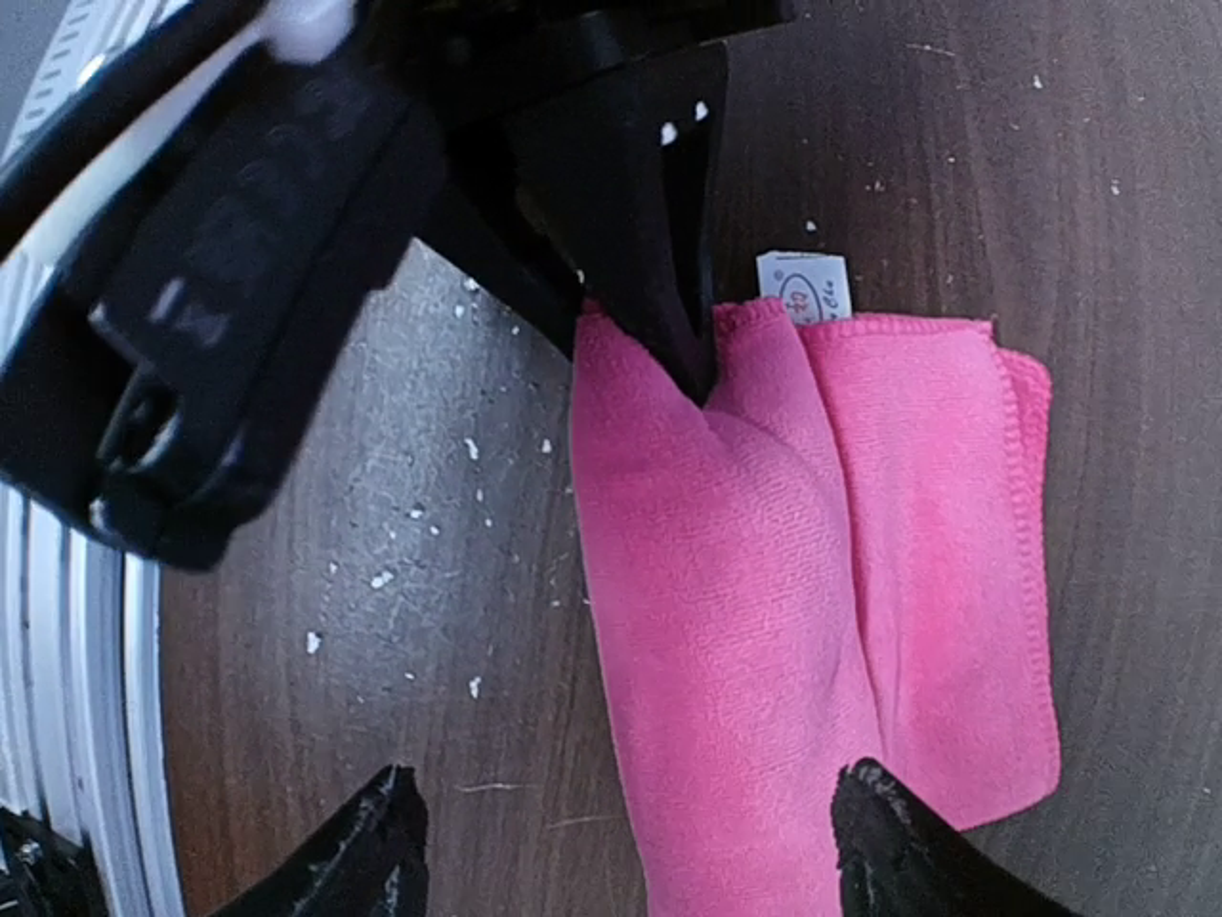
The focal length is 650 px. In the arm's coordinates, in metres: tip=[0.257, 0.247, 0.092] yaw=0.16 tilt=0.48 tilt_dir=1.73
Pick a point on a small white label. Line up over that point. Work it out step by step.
Small white label: at (808, 281)
Spot straight below the gripper: (629, 736)
Error right in the picture ≈ 0.052 m
Error up in the picture ≈ 0.108 m
Picture right, in the arm's axes = (cos(yaw), sin(yaw)) = (cos(0.16), sin(0.16)) = (0.987, 0.159)
Picture up, in the arm's axes = (-sin(yaw), cos(yaw)) = (-0.159, 0.987)
Move = error right × picture right + error up × picture up = 0.052 × (0.987, 0.159) + 0.108 × (-0.159, 0.987) = (0.034, 0.115) m
Goal = tip + move = (0.257, 0.247) + (0.034, 0.115) = (0.291, 0.362) m
Distance to move = √(0.034² + 0.115²) = 0.120 m
Already lined up (within 0.02 m)? 0.120 ≥ 0.02, so no
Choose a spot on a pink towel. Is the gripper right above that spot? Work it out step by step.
Pink towel: at (816, 545)
Spot straight below the gripper: (629, 736)
Error right in the picture ≈ 0.038 m
Error up in the picture ≈ 0.038 m
Picture right, in the arm's axes = (cos(yaw), sin(yaw)) = (cos(0.16), sin(0.16)) = (0.987, 0.159)
Picture up, in the arm's axes = (-sin(yaw), cos(yaw)) = (-0.159, 0.987)
Move = error right × picture right + error up × picture up = 0.038 × (0.987, 0.159) + 0.038 × (-0.159, 0.987) = (0.031, 0.044) m
Goal = tip + move = (0.257, 0.247) + (0.031, 0.044) = (0.288, 0.291) m
Distance to move = √(0.031² + 0.044²) = 0.054 m
Lined up (within 0.02 m)? 0.054 ≥ 0.02, so no
